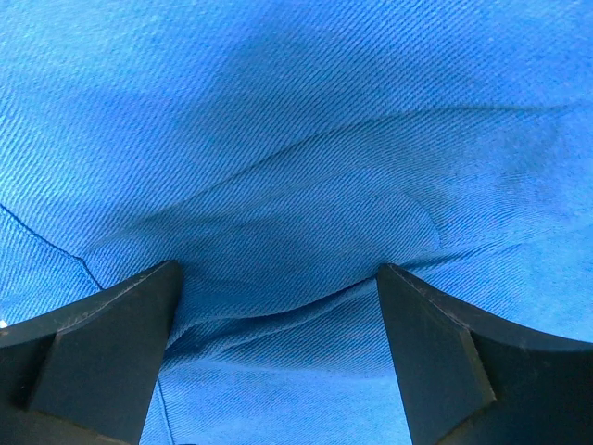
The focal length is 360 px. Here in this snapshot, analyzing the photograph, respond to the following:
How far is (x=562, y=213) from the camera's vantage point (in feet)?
0.461

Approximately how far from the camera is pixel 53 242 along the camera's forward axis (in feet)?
0.401

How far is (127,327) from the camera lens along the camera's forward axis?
103 mm

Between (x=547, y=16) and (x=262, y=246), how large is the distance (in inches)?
4.92

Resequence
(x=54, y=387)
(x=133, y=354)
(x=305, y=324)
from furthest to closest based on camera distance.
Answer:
1. (x=305, y=324)
2. (x=133, y=354)
3. (x=54, y=387)

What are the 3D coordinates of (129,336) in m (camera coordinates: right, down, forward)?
(-0.047, 0.031, 0.105)

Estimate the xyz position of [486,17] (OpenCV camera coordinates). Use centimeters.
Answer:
(6.3, -6.8, 11.6)

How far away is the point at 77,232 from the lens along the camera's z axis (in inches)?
4.77

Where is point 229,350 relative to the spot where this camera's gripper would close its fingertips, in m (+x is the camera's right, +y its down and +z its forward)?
(-0.021, 0.034, 0.000)

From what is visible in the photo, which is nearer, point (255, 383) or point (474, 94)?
point (474, 94)

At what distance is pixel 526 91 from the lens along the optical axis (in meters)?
0.121

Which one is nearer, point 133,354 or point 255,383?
point 133,354

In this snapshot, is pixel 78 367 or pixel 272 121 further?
pixel 272 121

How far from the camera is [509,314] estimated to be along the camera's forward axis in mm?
157

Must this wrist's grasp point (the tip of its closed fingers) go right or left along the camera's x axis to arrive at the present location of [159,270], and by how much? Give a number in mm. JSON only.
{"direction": "left", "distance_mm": 42}

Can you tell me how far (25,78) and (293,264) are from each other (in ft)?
0.343

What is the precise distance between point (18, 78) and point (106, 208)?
0.045m

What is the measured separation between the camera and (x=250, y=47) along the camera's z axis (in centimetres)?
11.2

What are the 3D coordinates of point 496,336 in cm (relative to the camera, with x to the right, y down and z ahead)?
(4.1, 2.2, 7.3)

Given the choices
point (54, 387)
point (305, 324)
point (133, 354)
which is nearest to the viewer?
point (54, 387)

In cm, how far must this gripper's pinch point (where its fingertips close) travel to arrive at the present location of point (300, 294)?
1.6

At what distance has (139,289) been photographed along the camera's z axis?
11.2cm

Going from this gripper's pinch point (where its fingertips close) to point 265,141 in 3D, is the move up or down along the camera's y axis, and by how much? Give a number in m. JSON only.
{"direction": "up", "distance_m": 0.046}

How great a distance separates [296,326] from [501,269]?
0.089 metres

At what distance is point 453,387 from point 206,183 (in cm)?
9.5

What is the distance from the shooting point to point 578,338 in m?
0.170

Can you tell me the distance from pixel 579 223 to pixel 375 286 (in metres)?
0.088
